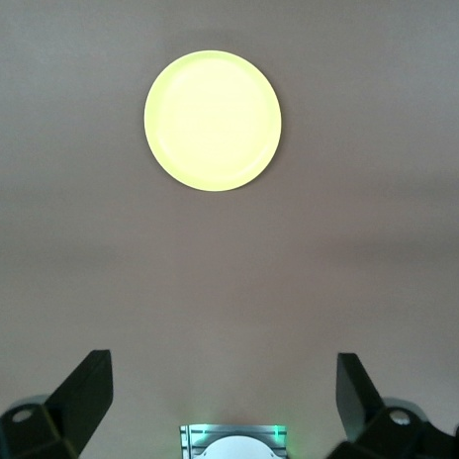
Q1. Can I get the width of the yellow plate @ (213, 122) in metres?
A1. 0.183 m.

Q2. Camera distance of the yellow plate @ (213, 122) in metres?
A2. 0.529 m.

